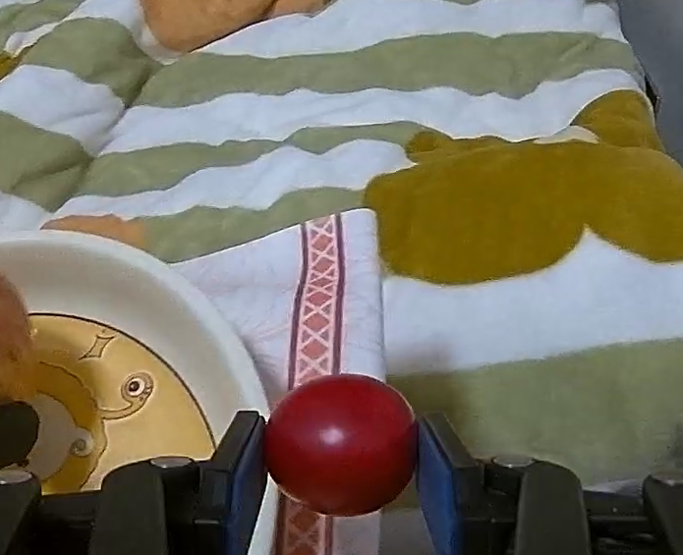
How far does the camera sit from the spot at x=99, y=467, in mm? No need to be exact. -> 224 mm
What's the as-the-crow-flies distance from the spot at x=597, y=454 to the spot at x=110, y=163, in mm? No need to be exact. -> 467 mm
Say which is nearer to the lens: the spot at x=29, y=172 or the spot at x=452, y=312. -> the spot at x=452, y=312
